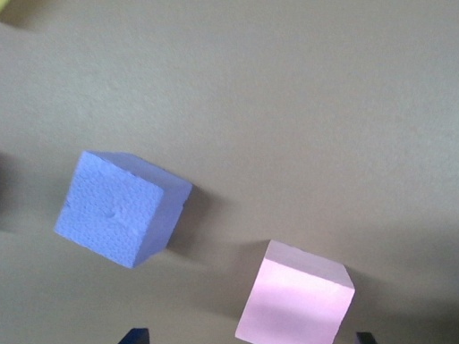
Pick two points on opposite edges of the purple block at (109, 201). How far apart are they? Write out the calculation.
Actual size ≈ 7.7 cm
Edge pixels: (71, 183), (172, 231)
Size in pixels = √((172 - 71)² + (231 - 183)²) = 112 px
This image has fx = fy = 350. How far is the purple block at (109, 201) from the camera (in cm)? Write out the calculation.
Depth = focal length · actual size / size in pixels = 350 · 7.7 / 112 = 24.1 cm
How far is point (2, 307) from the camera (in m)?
0.303
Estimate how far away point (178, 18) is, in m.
0.258
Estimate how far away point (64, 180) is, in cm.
28.3
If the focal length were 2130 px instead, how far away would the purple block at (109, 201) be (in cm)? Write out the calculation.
Depth = focal length · actual size / size in pixels = 2130 · 7.7 / 112 = 146.4 cm
